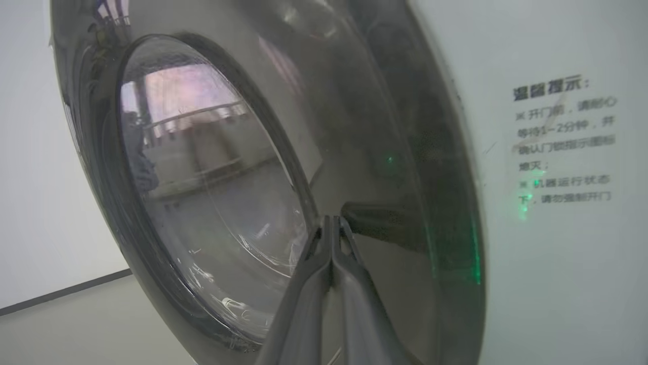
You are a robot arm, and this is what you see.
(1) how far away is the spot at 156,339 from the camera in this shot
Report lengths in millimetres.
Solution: About 747 millimetres.
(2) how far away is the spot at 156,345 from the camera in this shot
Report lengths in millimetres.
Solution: About 717 millimetres.
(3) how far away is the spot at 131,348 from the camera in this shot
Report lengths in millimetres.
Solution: About 729 millimetres.
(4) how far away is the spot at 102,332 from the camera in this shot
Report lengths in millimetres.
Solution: About 822 millimetres.
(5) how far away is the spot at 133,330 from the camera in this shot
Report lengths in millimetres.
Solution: About 806 millimetres.
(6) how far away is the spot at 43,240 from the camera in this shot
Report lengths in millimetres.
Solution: About 1050 millimetres.
